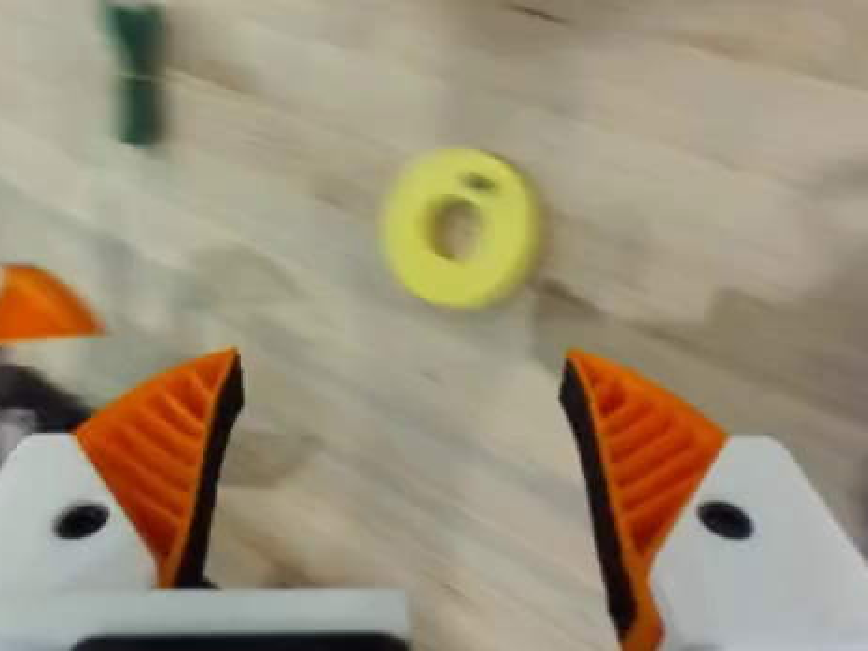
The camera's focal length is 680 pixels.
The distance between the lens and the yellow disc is 378 millimetres.
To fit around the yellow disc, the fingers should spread 91 millimetres.
